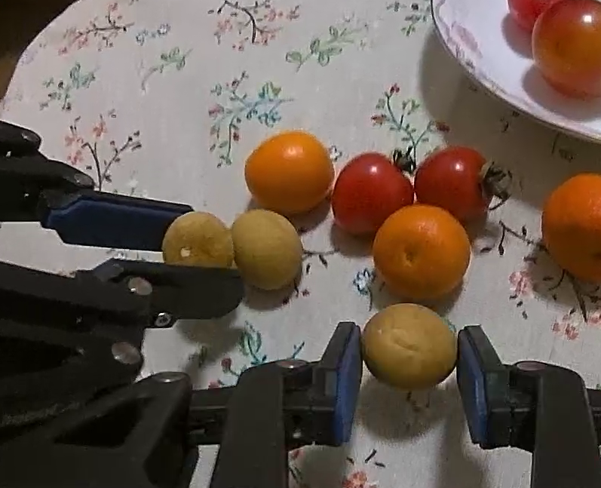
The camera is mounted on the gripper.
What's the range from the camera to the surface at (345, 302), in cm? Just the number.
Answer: 20.1
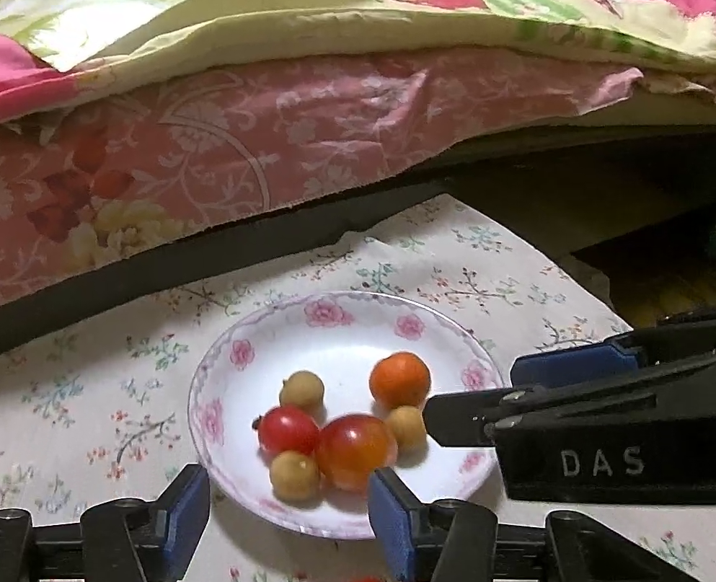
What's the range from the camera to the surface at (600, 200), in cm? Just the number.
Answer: 69.6
